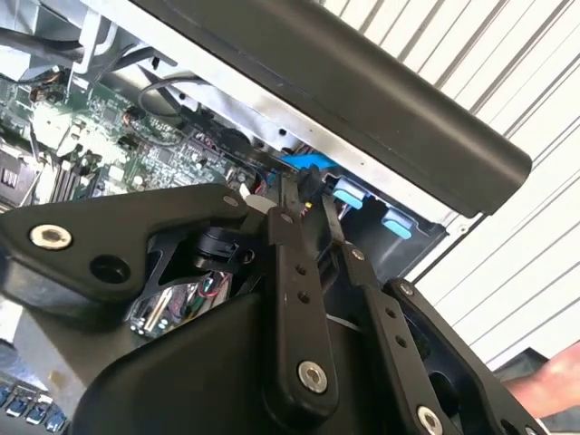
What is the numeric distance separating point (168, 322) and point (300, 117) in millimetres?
358

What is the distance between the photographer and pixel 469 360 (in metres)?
0.096

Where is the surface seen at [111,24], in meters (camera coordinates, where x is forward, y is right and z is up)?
(0.172, -0.086, 0.093)

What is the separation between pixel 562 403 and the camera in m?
0.581

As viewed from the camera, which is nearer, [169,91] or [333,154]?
[333,154]

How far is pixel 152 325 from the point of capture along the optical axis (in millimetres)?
433

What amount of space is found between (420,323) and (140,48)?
20.6cm

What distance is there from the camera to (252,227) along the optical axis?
0.115 meters

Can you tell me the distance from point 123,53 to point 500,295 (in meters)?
0.419

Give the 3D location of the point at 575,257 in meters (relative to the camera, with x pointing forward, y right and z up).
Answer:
(0.360, 0.291, -0.042)

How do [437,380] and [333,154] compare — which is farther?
[333,154]

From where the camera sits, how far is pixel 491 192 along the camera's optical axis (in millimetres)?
164

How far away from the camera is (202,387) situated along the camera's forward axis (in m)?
0.062

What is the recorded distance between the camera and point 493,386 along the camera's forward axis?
0.293 ft

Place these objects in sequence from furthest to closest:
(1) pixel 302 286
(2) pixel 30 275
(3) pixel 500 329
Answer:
(3) pixel 500 329, (1) pixel 302 286, (2) pixel 30 275

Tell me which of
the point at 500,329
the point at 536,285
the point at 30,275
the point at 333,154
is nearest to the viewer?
the point at 30,275

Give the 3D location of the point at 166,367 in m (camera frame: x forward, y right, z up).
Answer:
(0.062, -0.021, -0.026)

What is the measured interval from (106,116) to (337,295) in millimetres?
299

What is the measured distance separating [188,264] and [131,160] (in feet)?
0.884

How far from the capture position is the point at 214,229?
10.5 cm

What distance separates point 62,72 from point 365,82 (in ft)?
0.930

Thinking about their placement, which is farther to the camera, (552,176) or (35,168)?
(35,168)

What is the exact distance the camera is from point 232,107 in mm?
228
